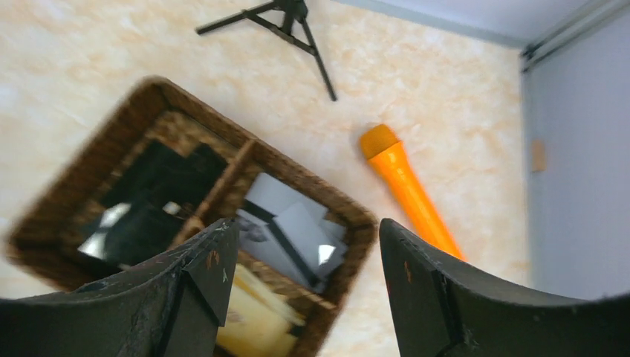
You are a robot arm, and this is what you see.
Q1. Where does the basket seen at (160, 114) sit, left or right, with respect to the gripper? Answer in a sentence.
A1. Horizontally, the basket seen at (160, 114) is offset from the gripper to the left.

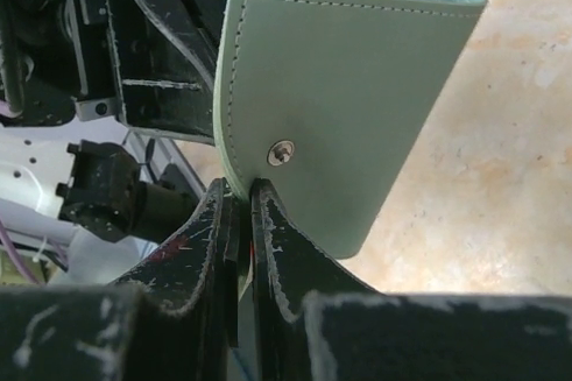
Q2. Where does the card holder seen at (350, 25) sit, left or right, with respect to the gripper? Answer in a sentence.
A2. Horizontally, the card holder seen at (350, 25) is offset from the gripper to the right.

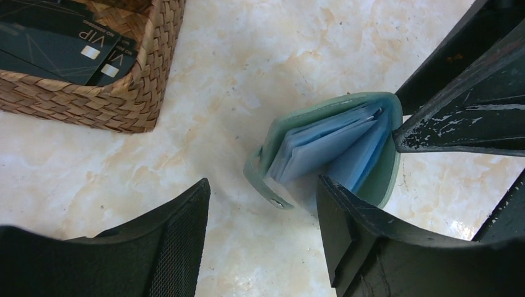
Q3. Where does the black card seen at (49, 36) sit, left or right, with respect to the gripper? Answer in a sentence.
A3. Horizontally, the black card seen at (49, 36) is offset from the gripper to the left.

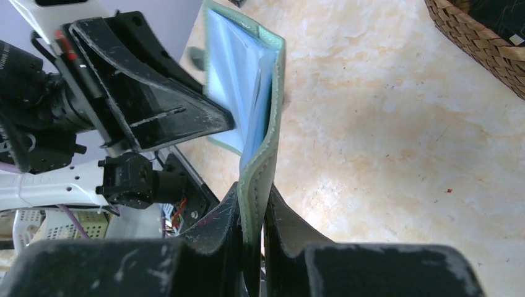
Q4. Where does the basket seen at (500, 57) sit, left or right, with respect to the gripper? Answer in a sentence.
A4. Horizontally, the basket seen at (500, 57) is offset from the gripper to the right.

